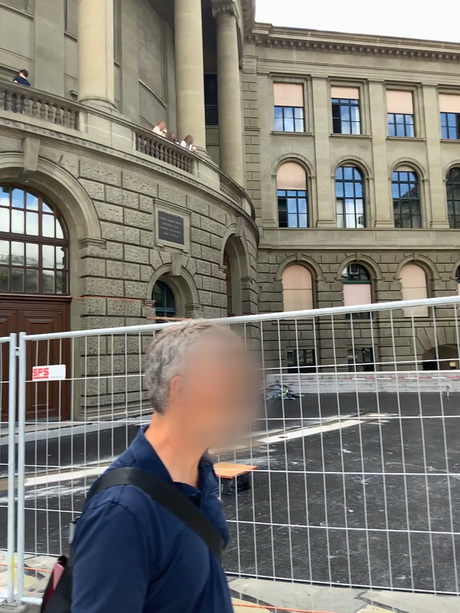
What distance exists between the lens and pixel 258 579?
3859 millimetres

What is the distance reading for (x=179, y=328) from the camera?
1119 millimetres

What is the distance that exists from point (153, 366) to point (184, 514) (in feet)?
1.10

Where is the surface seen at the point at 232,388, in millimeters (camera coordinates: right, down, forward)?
(3, 184, 1127)

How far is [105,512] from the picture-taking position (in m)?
0.92

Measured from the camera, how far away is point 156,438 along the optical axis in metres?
1.09

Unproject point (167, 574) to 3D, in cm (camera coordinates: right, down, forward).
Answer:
(-12, 53, 99)

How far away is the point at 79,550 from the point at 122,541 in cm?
8

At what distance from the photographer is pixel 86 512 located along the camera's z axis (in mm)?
937

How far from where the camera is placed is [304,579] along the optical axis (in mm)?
3748

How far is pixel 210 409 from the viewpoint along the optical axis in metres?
1.09

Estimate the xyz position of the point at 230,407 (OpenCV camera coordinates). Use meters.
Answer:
(0.00, 0.22, 1.11)

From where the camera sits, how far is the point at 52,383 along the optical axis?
3.53 m

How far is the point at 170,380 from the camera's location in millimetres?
1080
